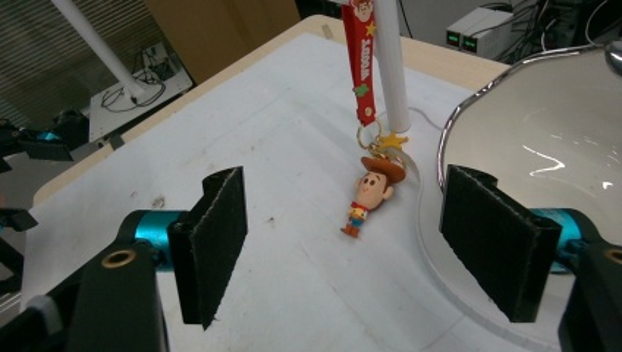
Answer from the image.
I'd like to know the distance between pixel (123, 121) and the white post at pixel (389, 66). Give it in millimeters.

Approx. 1942 millimeters.

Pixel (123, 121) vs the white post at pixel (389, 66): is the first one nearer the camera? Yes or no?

No.

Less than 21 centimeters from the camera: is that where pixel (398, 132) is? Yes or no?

No.

